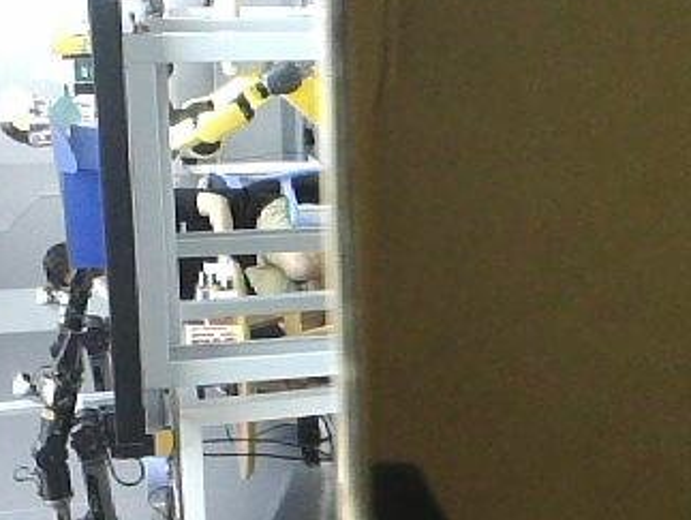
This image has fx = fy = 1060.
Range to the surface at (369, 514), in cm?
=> About 10.2 centimeters from the camera.
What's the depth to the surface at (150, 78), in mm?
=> It's about 1205 millimeters away.
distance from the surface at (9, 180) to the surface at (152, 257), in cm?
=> About 374.5 centimeters.
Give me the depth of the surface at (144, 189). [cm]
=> It's roughly 124.2 centimeters from the lens.
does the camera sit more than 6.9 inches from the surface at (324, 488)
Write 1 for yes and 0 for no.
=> 0
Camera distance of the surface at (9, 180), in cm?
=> Roughly 476.9 centimeters.
